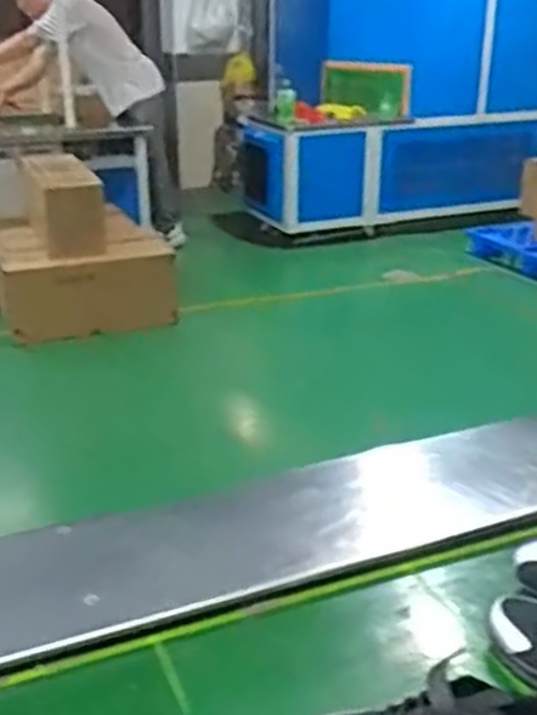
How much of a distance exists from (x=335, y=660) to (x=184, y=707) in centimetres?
16.8

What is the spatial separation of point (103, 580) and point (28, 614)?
0.330 feet

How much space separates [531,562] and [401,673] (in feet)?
0.673

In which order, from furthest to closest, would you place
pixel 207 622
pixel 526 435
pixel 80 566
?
pixel 526 435 > pixel 80 566 > pixel 207 622

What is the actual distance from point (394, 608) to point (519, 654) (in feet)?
0.484

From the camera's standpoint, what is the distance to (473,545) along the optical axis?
110.5 cm

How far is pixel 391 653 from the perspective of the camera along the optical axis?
0.938 meters

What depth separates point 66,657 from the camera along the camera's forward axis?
0.926 m

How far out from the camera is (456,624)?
1.004 metres

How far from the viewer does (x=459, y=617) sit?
101.7 centimetres

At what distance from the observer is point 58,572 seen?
3.497 feet

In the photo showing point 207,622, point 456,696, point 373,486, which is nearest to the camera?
point 456,696

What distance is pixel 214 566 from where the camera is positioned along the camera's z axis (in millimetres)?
1079

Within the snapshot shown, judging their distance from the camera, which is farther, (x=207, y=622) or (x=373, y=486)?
(x=373, y=486)

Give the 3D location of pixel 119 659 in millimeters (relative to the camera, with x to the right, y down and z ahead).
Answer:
(-157, 320, 922)

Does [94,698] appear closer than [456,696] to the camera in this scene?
No

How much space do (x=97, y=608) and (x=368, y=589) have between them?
315 mm

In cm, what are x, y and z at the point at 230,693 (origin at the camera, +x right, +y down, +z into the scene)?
(-3.9, 34.1, 88.1)

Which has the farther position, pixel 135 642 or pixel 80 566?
pixel 80 566

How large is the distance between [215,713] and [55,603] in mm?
279

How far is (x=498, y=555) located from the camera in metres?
1.082

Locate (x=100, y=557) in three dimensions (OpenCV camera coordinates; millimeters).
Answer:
(-205, 246, 1069)

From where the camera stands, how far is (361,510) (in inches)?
46.12
